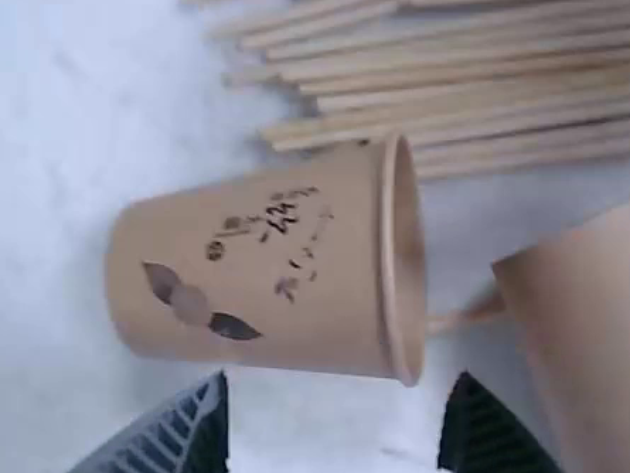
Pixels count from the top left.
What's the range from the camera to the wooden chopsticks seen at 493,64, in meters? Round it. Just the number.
0.22
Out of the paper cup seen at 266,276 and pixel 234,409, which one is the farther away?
pixel 234,409
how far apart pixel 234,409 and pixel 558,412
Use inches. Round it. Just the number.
4
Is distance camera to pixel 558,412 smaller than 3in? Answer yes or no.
No.
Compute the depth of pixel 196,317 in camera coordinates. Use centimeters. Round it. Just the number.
17
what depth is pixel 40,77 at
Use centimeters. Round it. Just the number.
23
